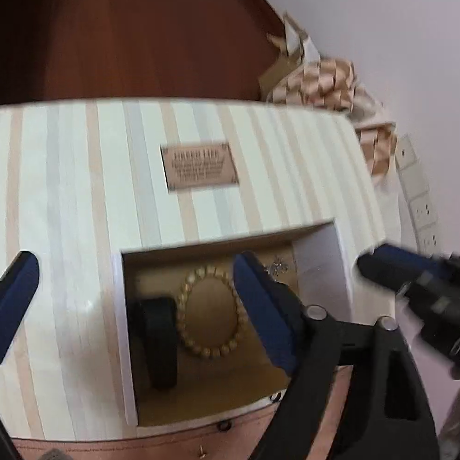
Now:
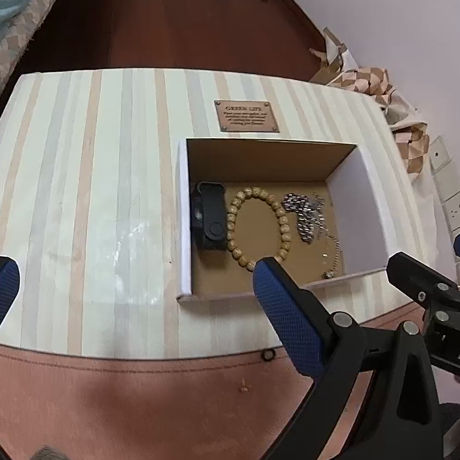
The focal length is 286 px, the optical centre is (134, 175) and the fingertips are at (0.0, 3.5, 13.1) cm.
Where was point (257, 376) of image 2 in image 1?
[214, 443]
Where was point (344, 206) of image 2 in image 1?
[310, 277]
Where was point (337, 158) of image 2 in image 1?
[307, 228]
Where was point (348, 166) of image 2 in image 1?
[320, 239]
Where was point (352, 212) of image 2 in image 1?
[319, 286]
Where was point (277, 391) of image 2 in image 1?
[234, 452]
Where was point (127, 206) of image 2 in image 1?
[63, 295]
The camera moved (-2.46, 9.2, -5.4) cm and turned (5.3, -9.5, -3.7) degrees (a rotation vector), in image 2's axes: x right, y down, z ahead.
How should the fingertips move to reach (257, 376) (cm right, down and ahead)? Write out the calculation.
Match in image 1: (214, 443)
Lens distortion: too large to triangulate
Depth ≈ 18.4 cm
Right of the camera ≈ 10.6 cm
Down from the camera ≈ 17.4 cm
Offset = (right, down, depth) − fingertips = (10.6, 17.4, 18.4) − (0.0, 3.5, 13.1) = (10.6, 13.9, 5.3) cm
Between the fingers? no
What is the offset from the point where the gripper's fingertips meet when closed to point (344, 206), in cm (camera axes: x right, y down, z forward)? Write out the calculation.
Match in image 1: (310, 277)
Lens distortion: too large to triangulate
Depth ≈ 23.1 cm
Right of the camera ≈ 21.3 cm
Down from the camera ≈ 3.1 cm
Offset = (right, down, depth) − fingertips = (21.3, 3.1, 23.1) − (0.0, 3.5, 13.1) = (21.3, -0.4, 10.0) cm
Between the fingers? no
